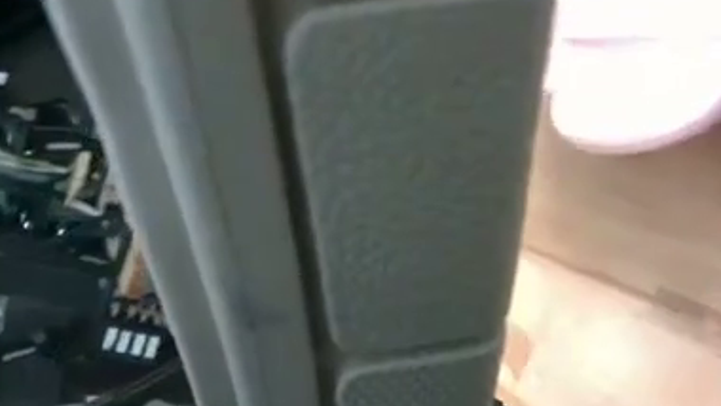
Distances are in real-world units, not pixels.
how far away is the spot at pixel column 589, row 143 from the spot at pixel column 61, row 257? 72.2 inches.
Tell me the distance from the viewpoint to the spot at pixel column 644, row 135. 13.2 inches.
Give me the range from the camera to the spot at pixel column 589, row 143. 14.1 inches.
